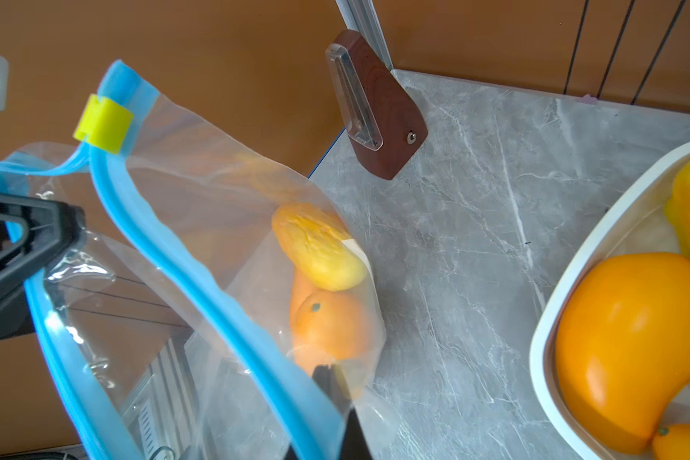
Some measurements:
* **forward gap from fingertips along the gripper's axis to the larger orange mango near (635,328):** 0.090 metres
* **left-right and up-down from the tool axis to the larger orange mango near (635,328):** right: 0.238 metres / down: 0.068 metres
